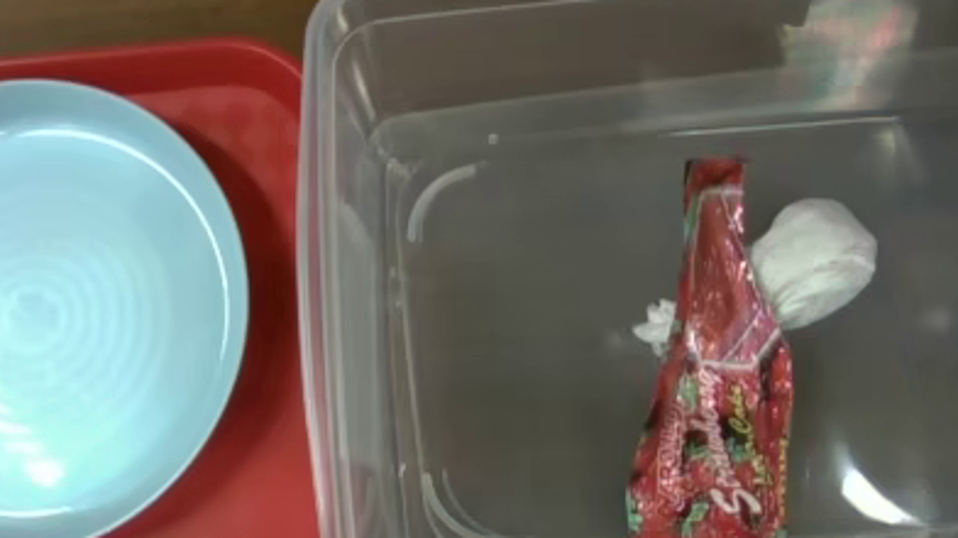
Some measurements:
Tearing strips off a print of this image starting at its top, which of the red wrapper near 712,394 or the white tissue near 815,260 is torn away first? the white tissue
If you covered the right half of this photo with your hand, would most of the red wrapper near 712,394 still be visible? no
If the image is revealed gradually from the bottom up, which of the red wrapper near 712,394 or the white tissue near 815,260 appears last? the white tissue
